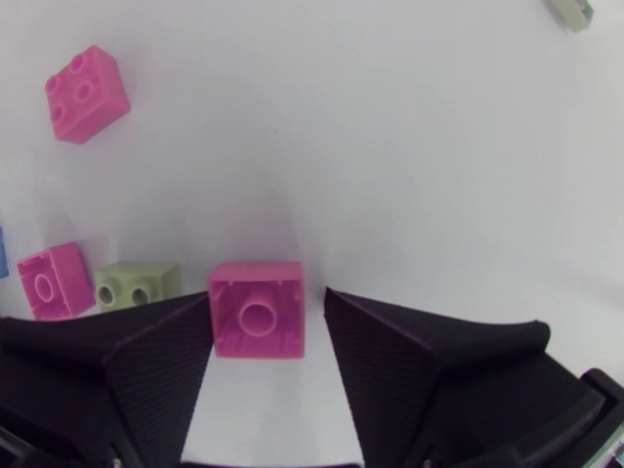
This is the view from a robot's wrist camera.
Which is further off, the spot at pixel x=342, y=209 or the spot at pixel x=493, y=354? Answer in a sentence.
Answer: Between the spot at pixel x=342, y=209 and the spot at pixel x=493, y=354, the object deeper in the scene is the spot at pixel x=342, y=209.
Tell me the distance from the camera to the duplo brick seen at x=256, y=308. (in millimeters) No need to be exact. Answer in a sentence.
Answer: The camera is separated from the duplo brick seen at x=256, y=308 by 111 mm.
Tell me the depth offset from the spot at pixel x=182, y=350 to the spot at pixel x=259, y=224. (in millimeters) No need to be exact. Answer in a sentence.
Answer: The additional distance from the camera to the spot at pixel x=259, y=224, beyond the spot at pixel x=182, y=350, is 33 mm.
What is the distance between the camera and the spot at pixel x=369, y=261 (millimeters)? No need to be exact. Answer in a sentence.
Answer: The spot at pixel x=369, y=261 appears at a camera distance of 117 mm.
